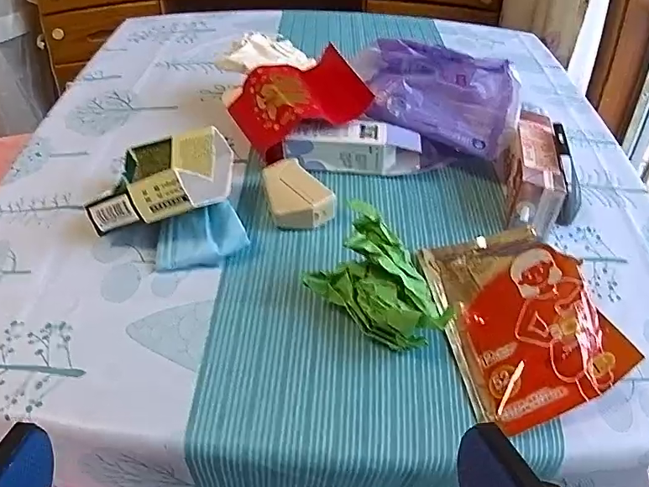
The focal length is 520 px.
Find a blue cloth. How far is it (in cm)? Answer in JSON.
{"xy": [194, 239], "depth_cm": 36.8}
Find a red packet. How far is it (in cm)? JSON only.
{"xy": [278, 96], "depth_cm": 41.6}
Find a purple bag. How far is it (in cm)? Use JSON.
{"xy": [460, 99], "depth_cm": 40.1}
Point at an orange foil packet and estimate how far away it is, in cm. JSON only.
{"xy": [544, 349], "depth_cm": 27.9}
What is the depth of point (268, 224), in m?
0.395
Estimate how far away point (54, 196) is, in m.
0.436
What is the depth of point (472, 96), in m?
0.397
